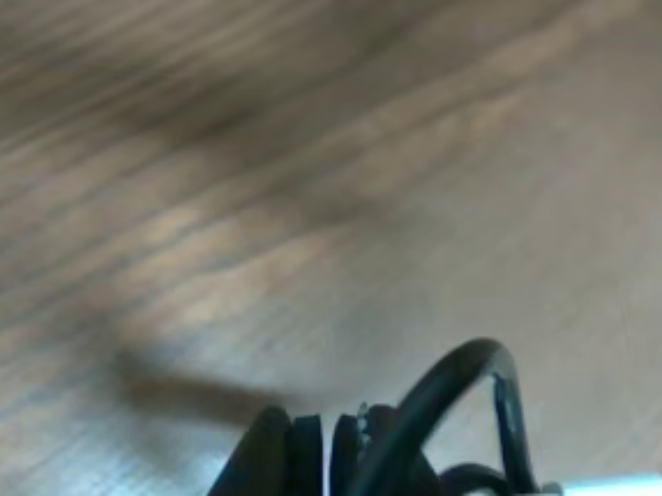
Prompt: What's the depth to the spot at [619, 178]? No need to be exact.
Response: approximately 13 in

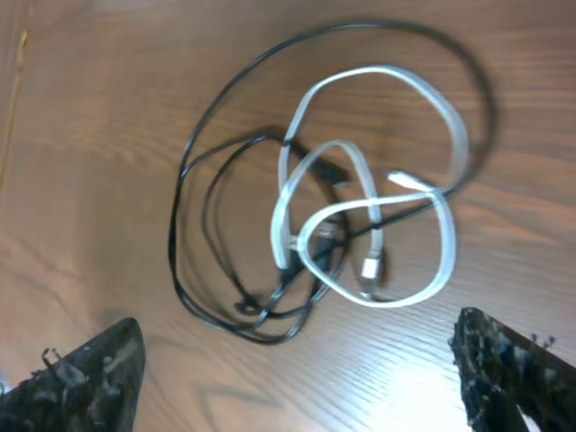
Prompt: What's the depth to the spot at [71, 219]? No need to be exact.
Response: approximately 24 in

